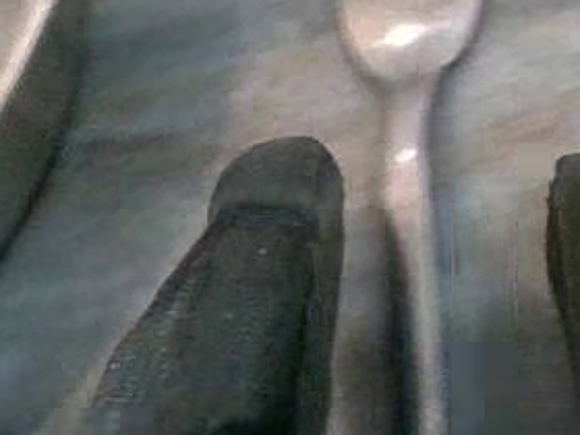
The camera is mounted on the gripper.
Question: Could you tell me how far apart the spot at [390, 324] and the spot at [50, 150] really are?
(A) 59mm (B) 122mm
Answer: A

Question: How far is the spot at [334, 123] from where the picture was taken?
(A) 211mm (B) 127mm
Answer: B

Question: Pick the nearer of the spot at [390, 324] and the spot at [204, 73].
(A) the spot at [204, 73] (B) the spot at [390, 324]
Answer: B

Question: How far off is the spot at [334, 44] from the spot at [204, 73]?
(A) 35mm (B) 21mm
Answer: B

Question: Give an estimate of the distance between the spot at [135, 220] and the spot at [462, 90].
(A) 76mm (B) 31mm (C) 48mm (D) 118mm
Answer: C

